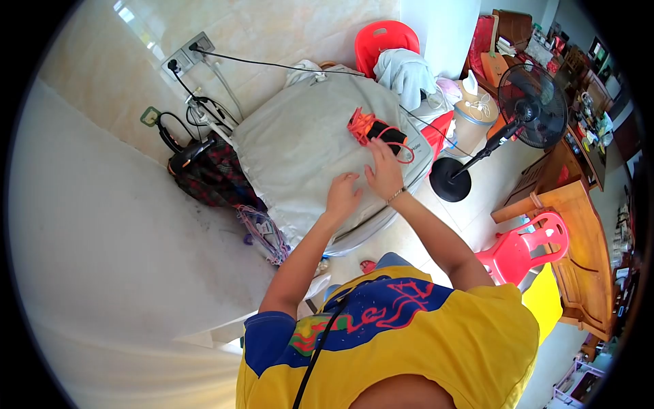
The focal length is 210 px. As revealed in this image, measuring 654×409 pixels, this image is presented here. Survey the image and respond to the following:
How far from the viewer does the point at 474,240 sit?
1.277 meters

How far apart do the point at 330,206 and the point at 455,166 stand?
136.5 cm

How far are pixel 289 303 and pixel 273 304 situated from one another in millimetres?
31

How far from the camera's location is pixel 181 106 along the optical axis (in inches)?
21.59

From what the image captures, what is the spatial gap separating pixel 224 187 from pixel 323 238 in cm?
75.8

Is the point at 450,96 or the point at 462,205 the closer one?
the point at 450,96

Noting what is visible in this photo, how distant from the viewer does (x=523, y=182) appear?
1.056 m

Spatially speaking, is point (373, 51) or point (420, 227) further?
point (373, 51)

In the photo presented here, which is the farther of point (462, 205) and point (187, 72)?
point (462, 205)

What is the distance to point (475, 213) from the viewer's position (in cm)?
129.6

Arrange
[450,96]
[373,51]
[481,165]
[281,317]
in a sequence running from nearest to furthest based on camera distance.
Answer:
[281,317] < [373,51] < [450,96] < [481,165]

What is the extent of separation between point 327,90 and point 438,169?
115.4cm

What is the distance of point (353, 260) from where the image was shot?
141.7 centimetres

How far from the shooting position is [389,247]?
1.367 metres

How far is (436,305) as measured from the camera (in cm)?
25.4

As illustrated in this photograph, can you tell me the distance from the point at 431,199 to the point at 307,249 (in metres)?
1.317

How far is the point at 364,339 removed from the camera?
9.61 inches

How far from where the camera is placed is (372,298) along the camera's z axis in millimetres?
357

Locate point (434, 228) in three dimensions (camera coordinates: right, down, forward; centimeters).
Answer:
(22.5, 4.4, 40.5)

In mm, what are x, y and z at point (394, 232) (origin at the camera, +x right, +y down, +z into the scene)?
(435, 167, 1344)

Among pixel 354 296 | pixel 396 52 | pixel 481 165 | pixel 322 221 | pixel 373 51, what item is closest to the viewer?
pixel 354 296

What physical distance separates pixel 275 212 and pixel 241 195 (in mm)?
581

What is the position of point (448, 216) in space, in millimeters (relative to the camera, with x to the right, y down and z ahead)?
(894, 61, 1374)
